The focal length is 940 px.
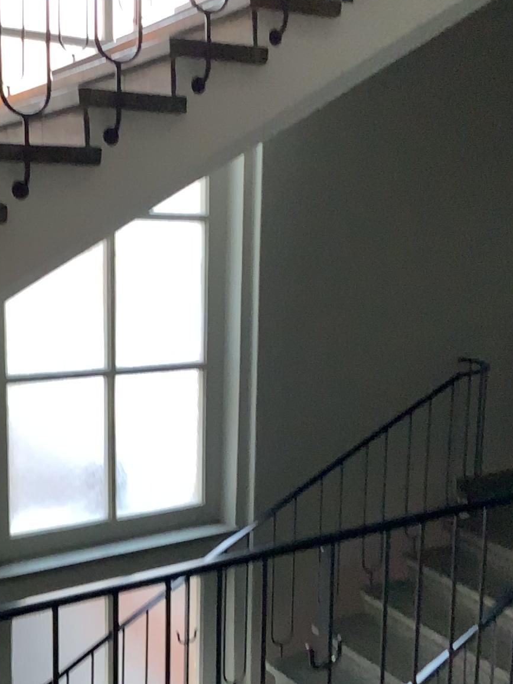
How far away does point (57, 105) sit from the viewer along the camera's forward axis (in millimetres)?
2777

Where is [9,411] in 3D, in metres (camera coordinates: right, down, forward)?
(-1.27, 0.35, 4.75)

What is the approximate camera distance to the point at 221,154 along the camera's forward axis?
119 inches

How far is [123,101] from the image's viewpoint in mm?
2822

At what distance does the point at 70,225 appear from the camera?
8.97 feet

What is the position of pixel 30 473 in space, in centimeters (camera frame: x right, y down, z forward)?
(-119, 69, 490)

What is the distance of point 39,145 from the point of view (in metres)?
2.80

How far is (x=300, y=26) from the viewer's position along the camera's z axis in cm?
315

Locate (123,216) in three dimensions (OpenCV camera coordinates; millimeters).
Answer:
(-404, -382, 2870)

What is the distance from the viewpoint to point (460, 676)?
13.5 feet

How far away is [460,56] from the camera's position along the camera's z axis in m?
4.03

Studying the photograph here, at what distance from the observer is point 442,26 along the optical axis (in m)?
3.53
